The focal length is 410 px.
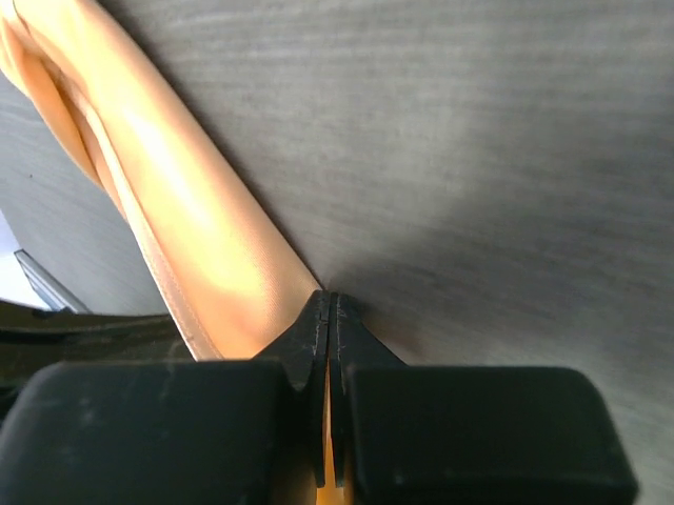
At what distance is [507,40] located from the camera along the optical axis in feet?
0.26

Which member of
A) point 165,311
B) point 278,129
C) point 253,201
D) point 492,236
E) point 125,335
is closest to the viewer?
point 492,236

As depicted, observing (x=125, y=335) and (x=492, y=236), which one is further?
(x=125, y=335)

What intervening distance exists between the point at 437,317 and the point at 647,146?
0.07 m

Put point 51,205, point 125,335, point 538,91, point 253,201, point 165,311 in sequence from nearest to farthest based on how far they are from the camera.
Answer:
point 538,91, point 253,201, point 125,335, point 165,311, point 51,205

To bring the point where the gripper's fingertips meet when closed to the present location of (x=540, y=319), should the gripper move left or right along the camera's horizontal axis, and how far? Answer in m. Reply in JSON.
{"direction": "right", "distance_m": 0.053}

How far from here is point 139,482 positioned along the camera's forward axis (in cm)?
2.9

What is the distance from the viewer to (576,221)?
0.09 metres

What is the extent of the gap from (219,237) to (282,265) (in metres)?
0.03

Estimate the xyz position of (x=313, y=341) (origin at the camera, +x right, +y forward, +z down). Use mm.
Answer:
(-6, 95, 21)

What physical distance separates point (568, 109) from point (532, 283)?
0.04 meters

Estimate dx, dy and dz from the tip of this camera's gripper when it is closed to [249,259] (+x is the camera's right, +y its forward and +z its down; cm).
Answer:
(-3.0, 0.0, -1.5)

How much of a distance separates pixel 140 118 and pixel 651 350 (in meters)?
0.18

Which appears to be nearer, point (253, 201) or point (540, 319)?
point (540, 319)

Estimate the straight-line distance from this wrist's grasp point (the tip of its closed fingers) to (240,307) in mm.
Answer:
34

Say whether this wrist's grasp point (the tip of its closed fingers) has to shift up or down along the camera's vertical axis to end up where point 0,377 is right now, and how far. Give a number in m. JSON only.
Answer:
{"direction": "down", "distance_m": 0.030}

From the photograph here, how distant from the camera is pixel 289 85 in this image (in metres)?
0.12

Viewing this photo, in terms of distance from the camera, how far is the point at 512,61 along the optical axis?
0.08m

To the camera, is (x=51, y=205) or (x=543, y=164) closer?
(x=543, y=164)

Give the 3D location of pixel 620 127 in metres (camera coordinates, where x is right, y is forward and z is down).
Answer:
(0.051, 0.074, -0.023)

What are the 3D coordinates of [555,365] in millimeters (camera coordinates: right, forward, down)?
(55, 104, 29)

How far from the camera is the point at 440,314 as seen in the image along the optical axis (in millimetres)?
123

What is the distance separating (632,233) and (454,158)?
0.131 ft

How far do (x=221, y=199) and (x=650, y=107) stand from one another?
12.6cm

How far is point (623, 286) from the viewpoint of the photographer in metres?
0.09

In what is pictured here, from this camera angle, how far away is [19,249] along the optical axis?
0.67 m

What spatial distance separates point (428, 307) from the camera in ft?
0.41
